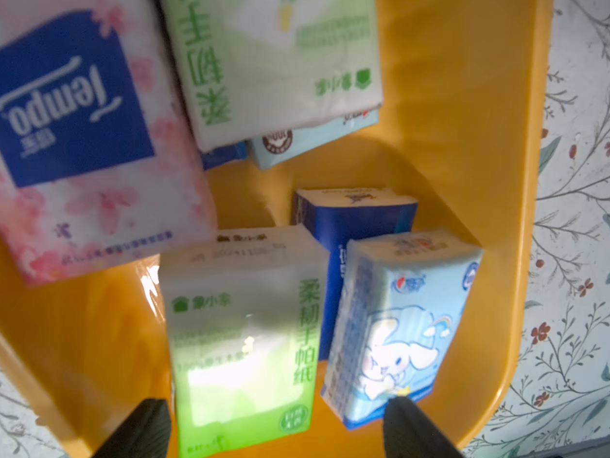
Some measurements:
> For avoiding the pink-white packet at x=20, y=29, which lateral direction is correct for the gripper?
right
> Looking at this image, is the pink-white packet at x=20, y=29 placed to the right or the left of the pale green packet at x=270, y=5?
left
